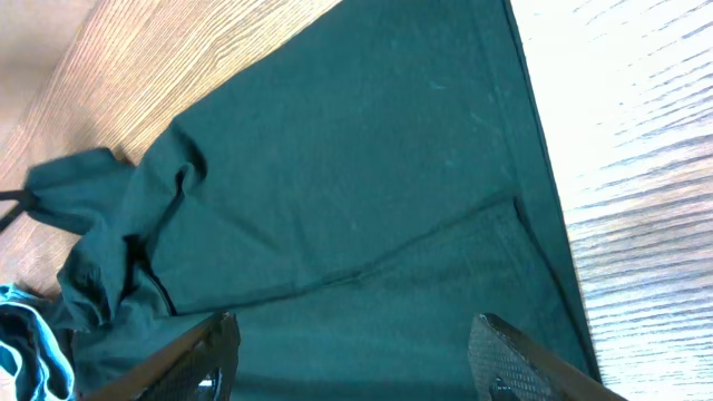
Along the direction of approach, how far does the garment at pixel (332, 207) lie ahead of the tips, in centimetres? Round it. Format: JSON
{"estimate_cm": 19}
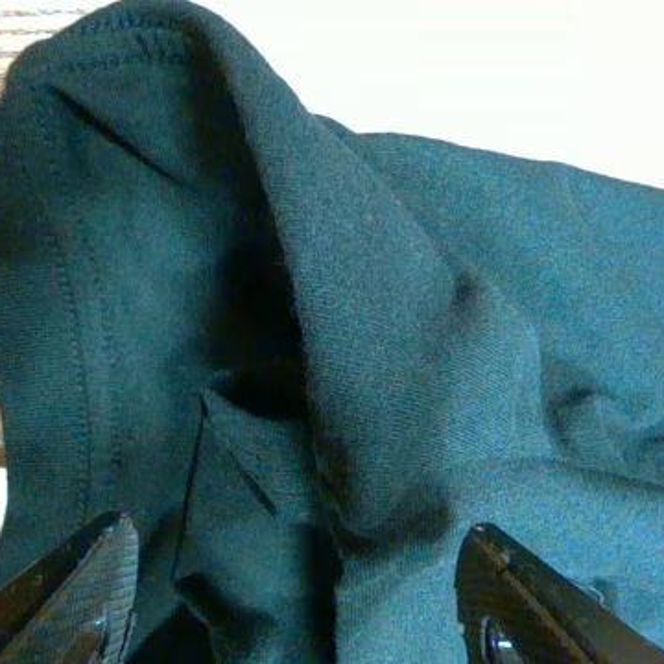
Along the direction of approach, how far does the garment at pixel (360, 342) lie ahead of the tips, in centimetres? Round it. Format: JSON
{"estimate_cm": 4}
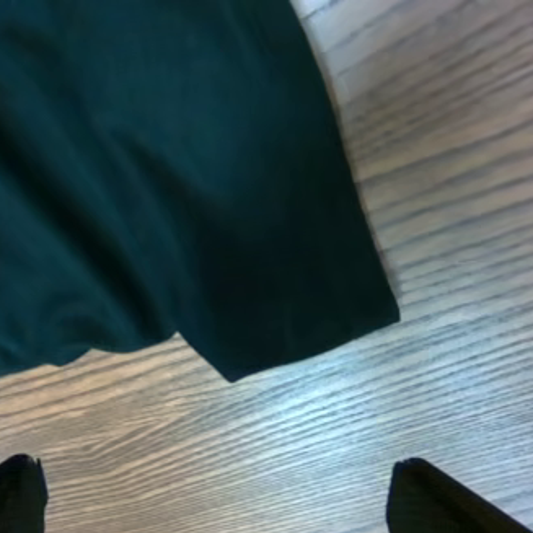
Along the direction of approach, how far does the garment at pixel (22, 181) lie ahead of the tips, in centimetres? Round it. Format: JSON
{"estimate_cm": 13}
